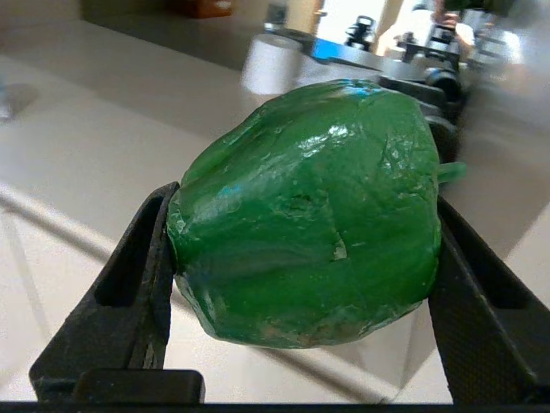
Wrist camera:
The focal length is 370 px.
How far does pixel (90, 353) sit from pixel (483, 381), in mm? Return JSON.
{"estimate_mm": 78}
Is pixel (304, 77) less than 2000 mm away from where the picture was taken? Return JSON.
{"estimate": true}
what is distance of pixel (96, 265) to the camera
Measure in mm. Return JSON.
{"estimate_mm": 391}
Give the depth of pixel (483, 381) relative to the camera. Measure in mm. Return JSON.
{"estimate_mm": 77}
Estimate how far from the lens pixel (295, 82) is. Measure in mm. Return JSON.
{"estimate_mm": 702}
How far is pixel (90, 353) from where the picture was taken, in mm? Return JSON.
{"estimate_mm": 64}
